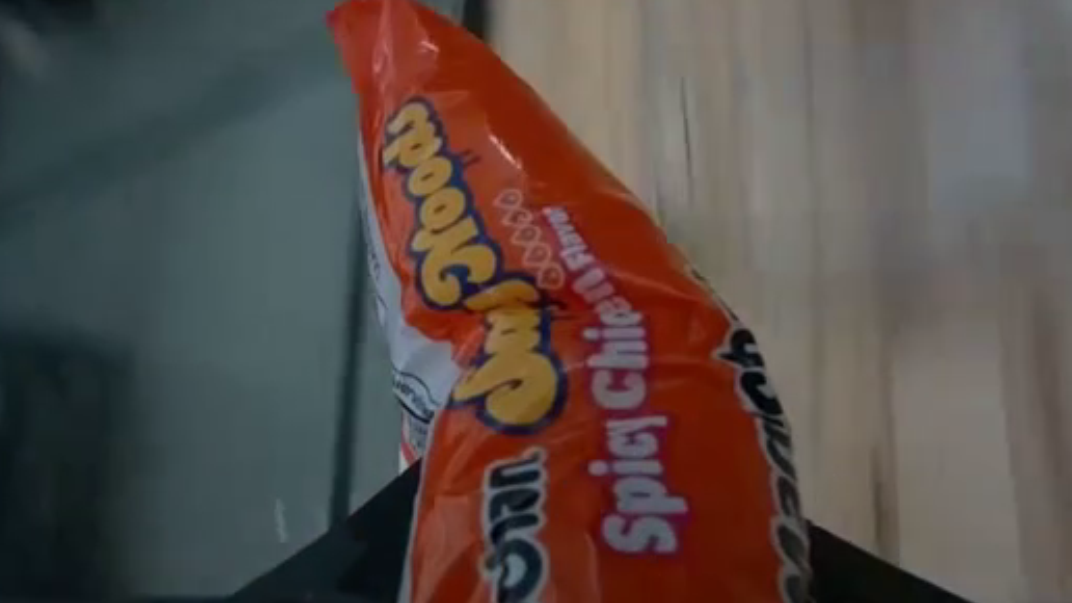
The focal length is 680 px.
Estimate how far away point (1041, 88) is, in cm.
30.3
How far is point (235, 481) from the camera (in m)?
2.010
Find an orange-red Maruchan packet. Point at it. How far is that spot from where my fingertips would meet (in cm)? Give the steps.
Where the fingertips would meet: pixel (568, 475), depth ≈ 11.0 cm
Orange-red Maruchan packet: pixel (564, 396), depth ≈ 7.0 cm
Forward = object depth − fingertip depth = 7.0 − 11.0 = -4.0 cm
Right of the fingertips ≈ -0.4 cm
Down from the fingertips ≈ -1.5 cm
Distance = √(forward² + right² + down²) = √((-4.0)² + (-0.4)² + (-1.5)²) = 4.3 cm
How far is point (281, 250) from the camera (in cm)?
209.4
